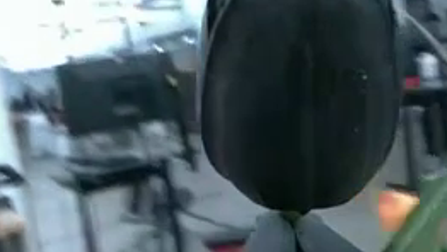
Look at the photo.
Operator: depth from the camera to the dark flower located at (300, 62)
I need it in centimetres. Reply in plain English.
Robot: Relative to the camera, the dark flower located at (300, 62) sits at a depth of 9.3cm.
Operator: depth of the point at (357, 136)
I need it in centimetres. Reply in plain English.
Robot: Relative to the camera, the point at (357, 136) sits at a depth of 9.9cm.
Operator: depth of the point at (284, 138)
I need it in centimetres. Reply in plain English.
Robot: Relative to the camera, the point at (284, 138) sits at a depth of 9.6cm.
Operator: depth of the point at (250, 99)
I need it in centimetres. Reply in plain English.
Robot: Relative to the camera, the point at (250, 99) sits at a depth of 9.5cm.
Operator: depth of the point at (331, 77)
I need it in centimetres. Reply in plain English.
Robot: Relative to the camera, the point at (331, 77) sits at a depth of 9.4cm.
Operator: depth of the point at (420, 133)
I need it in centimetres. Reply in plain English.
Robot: Relative to the camera, the point at (420, 133) sits at a depth of 461.7cm.
